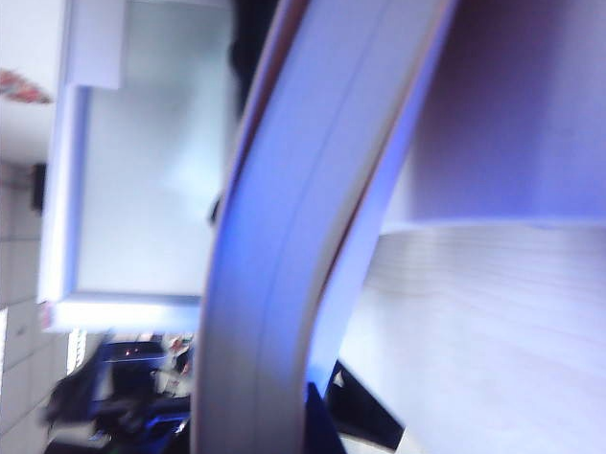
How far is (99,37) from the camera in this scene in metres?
0.732

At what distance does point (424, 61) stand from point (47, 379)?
508.9 centimetres

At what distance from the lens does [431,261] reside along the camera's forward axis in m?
0.315

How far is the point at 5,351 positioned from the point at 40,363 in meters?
0.635

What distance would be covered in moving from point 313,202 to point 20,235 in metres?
4.230

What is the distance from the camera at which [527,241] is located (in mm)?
213

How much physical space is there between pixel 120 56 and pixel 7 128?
1.935 m

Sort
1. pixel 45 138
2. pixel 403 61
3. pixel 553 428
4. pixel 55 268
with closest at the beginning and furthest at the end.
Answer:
1. pixel 403 61
2. pixel 553 428
3. pixel 55 268
4. pixel 45 138

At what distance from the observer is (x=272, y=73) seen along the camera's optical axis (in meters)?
0.081

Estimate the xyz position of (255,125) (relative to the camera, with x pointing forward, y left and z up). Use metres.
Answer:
(0.081, 0.009, 0.019)

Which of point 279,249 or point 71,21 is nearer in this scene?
point 279,249

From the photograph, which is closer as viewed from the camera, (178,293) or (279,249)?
(279,249)

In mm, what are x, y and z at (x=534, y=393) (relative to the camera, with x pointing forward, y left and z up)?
(206, -109, -79)

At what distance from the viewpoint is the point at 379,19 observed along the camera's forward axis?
0.260 ft

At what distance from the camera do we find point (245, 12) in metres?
0.383

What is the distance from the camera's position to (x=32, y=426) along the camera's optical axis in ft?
13.049

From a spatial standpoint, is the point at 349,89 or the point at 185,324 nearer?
the point at 349,89

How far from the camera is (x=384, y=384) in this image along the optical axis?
40.4 centimetres

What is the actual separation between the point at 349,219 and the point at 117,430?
0.449 m

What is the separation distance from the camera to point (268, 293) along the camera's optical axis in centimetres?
8.1

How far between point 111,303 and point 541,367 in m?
0.690

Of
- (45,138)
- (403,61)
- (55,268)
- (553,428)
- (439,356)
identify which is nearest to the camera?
(403,61)

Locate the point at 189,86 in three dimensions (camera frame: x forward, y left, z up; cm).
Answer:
(80.2, 20.8, 25.7)
